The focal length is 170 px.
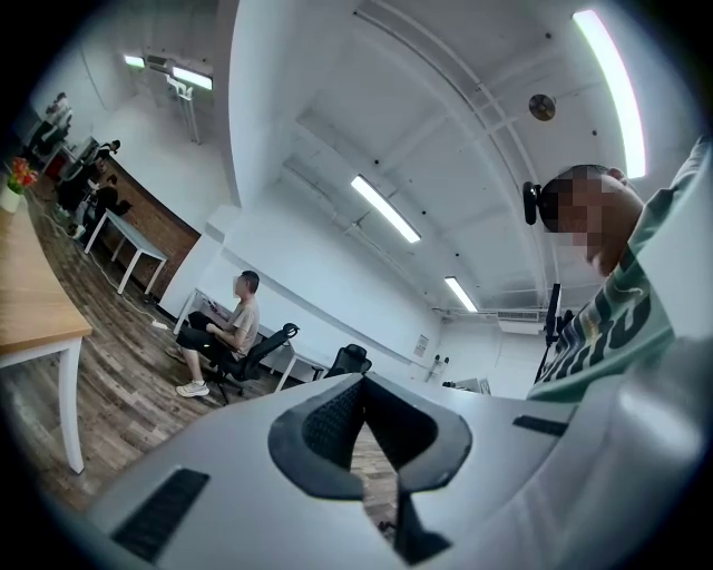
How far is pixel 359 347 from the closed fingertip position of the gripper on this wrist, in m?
2.35

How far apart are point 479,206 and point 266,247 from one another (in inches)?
133.96

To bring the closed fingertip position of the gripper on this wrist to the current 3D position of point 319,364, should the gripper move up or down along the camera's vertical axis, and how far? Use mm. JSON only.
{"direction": "down", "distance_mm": 1017}

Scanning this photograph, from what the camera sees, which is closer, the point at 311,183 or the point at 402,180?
the point at 402,180

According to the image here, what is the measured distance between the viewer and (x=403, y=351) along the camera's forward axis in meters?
4.04

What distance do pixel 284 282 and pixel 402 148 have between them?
8.980 feet

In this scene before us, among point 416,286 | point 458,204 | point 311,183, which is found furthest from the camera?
point 416,286

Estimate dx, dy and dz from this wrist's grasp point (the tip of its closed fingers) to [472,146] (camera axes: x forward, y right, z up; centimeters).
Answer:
(121.7, 125.3, 161.7)

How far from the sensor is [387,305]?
3825 millimetres

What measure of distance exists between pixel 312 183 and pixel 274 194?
0.76m

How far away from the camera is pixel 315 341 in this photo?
3058 millimetres

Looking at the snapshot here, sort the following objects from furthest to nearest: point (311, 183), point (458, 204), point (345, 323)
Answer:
point (345, 323) → point (311, 183) → point (458, 204)

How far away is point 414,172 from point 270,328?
3347 mm

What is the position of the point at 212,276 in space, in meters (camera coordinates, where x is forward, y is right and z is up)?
(2.235, -2.413, 0.161)

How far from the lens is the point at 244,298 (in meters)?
1.49

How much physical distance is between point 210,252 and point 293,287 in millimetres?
1562

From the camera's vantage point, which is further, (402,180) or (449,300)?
(449,300)

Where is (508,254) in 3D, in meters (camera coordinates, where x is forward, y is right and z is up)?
(2.248, 2.496, 0.540)

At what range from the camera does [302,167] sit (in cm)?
251.1

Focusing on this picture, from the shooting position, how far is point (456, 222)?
92.38 inches

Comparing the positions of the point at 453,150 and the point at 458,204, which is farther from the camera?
the point at 458,204

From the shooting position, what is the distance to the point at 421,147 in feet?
5.40

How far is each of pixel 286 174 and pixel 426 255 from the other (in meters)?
3.09

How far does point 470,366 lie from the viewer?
3635 millimetres

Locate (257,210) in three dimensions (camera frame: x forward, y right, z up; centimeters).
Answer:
(258.7, -181.4, 135.3)

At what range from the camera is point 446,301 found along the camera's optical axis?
4288 mm

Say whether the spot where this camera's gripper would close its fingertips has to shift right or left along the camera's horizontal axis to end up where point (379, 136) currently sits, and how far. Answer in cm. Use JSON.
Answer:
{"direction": "right", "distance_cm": 24.8}
